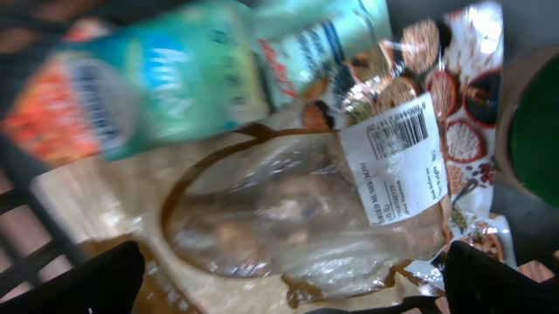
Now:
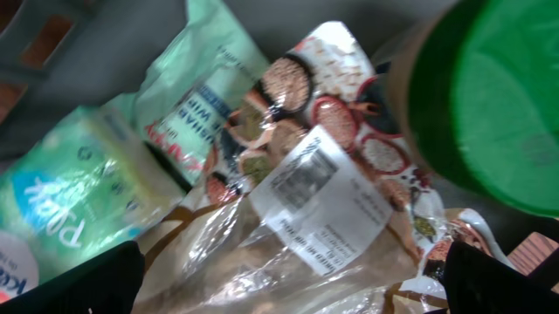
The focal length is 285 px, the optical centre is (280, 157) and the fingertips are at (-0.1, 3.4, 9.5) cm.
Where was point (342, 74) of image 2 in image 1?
[474, 55]
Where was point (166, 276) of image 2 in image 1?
[223, 180]
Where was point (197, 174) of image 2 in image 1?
[289, 100]
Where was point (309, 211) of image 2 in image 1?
[390, 163]
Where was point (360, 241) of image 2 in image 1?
[415, 206]
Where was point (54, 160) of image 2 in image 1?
[191, 32]
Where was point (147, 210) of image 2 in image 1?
[252, 109]
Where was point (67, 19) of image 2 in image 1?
out of view
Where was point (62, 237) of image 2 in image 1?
[166, 105]
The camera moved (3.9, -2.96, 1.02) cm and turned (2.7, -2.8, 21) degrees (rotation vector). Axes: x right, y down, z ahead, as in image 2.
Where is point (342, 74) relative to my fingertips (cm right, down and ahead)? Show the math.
Match in image 1: (474, 55)
Lens distortion: small
With the camera's turn undone = (474, 55) rotated by (-2.7, 2.8, -21) degrees = (442, 1)
Parallax in x = 442 - 342 = 100 px
Pixels from centre = 442 - 280 = 162 px
Depth = (focal length * move right - pixels from centre * move ahead) / parallax = (285 * 3.9 - 162 * 1.02) / 100 = (1111.5 - 165.24) / 100 = 946.26 / 100 = 9.5 cm
Right of the camera = (x - centre x) * depth / focal length = (342 - 280) * 9.5 / 285 = 2.1 cm
Down from the camera = (y - centre y) * depth / focal length = (74 - 157) * 9.5 / 285 = -2.8 cm
From the fingertips = (right, down, depth) - fingertips = (2.1, -2.8, 9.5) - (-0.1, 3.4, 9.5) = (2.2, -6.2, 0.0) cm
Between the fingers? no
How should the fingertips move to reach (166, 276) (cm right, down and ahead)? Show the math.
Match in image 1: (223, 180)
Lens distortion: small
With the camera's turn undone = (223, 180) rotated by (-2.7, 2.8, -21) degrees = (251, 209)
Parallax in x = 251 - 166 = 85 px
Pixels from centre = 251 - 280 = -29 px
Depth = (focal length * move right - pixels from centre * move ahead) / parallax = (285 * 3.9 - (-29) * 1.02) / 85 = (1111.5 - (-29.58)) / 85 = 1141.08 / 85 = 13.4 cm
Right of the camera = (x - centre x) * depth / focal length = (166 - 280) * 13.4 / 285 = -5.4 cm
Down from the camera = (y - centre y) * depth / focal length = (276 - 157) * 13.4 / 285 = 5.6 cm
From the fingertips = (right, down, depth) - fingertips = (-5.4, 5.6, 13.4) - (-0.1, 3.4, 9.5) = (-5.3, 2.2, 3.9) cm
Between the fingers? no
